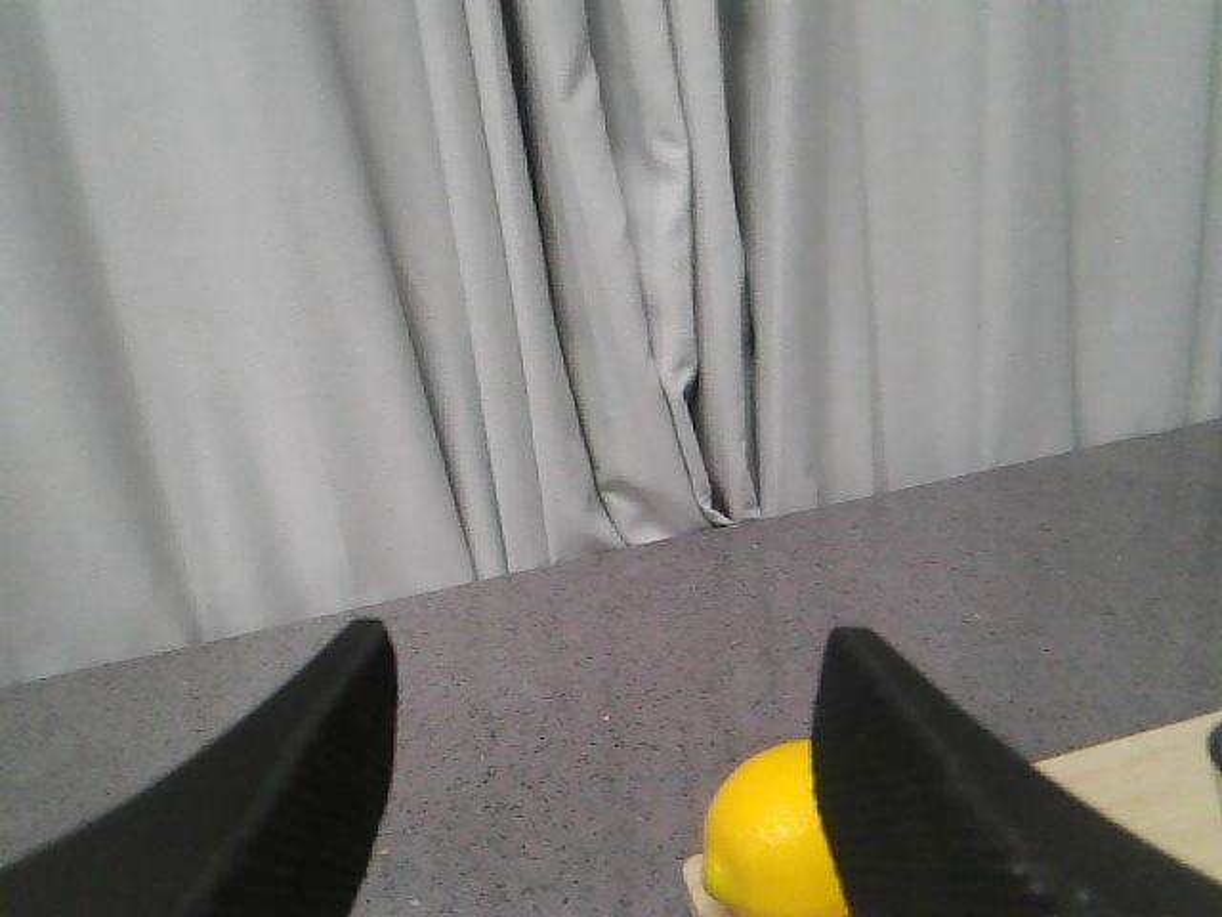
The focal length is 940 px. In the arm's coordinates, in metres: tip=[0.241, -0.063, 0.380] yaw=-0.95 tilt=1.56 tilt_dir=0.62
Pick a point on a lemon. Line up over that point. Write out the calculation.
Lemon: pixel (770, 868)
Spot straight below the gripper: below the picture
Error right in the picture ≈ 0.037 m
Error up in the picture ≈ 0.172 m
Picture right, in the arm's axes = (cos(yaw), sin(yaw)) = (cos(-0.95), sin(-0.95)) = (0.582, -0.813)
Picture up, in the arm's axes = (-sin(yaw), cos(yaw)) = (0.813, 0.582)
Move = error right × picture right + error up × picture up = 0.037 × (0.582, -0.813) + 0.172 × (0.813, 0.582) = (0.161, 0.070) m
New position = tip + move = (0.241, -0.063) + (0.161, 0.070) = (0.402, 0.007) m
Length of the move = √(0.161² + 0.070²) = 0.176 m
Lined up to begin with (within 0.02 m)? 0.176 ≥ 0.02, so no
